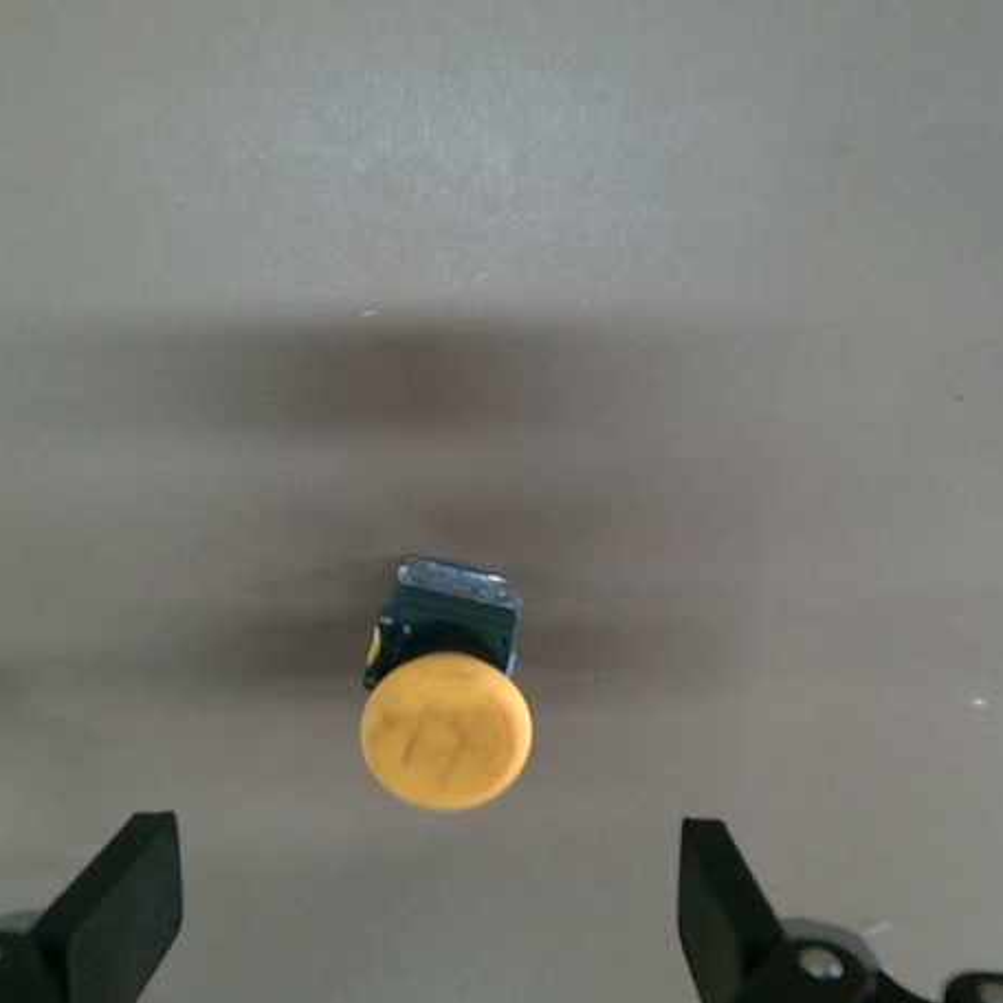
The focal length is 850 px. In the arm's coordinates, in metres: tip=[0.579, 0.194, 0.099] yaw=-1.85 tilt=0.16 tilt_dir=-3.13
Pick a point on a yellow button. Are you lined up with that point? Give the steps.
Yellow button: pixel (443, 735)
Going straight down, the gripper lands at: (438, 762)
Offset right in the image ~ 0.001 m
Offset up in the image ~ 0.007 m
Image right, in the arm's axes = (cos(yaw), sin(yaw)) = (cos(-1.85), sin(-1.85)) = (-0.276, -0.961)
Image up, in the arm's axes = (-sin(yaw), cos(yaw)) = (0.961, -0.276)
Move = offset right * image right + offset up * image up = 0.001 * (-0.276, -0.961) + 0.007 * (0.961, -0.276) = (0.006, -0.003) m
New position = tip + move = (0.579, 0.194) + (0.006, -0.003) = (0.585, 0.191) m
Length of the move = sqrt(0.006**2 + (-0.003)**2) = 0.007 m
Lined up (within 0.02 m)? 0.007 < 0.02, so yes
